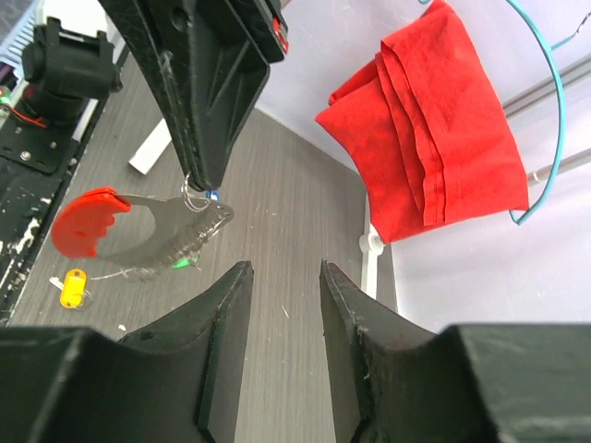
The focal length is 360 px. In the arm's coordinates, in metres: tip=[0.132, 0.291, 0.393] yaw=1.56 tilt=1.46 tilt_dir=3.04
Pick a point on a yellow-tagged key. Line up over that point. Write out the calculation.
Yellow-tagged key: pixel (72, 293)
Where the gripper would land: (58, 377)
Offset right in the image ≈ -0.015 m, ignoring height (the point only appears right of the landing spot because of the viewpoint)
Offset up in the image ≈ 0.091 m
Image right, in the arm's axes = (cos(yaw), sin(yaw)) = (cos(1.56), sin(1.56)) = (0.011, 1.000)
Image up, in the arm's axes = (-sin(yaw), cos(yaw)) = (-1.000, 0.011)
Move = offset right × image right + offset up × image up = -0.015 × (0.011, 1.000) + 0.091 × (-1.000, 0.011) = (-0.091, -0.014) m
Target = tip + move = (0.132, 0.291) + (-0.091, -0.014) = (0.041, 0.277) m
Length of the move = √((-0.091)² + (-0.014)²) = 0.092 m
Already lined up (within 0.02 m)? 0.092 ≥ 0.02, so no
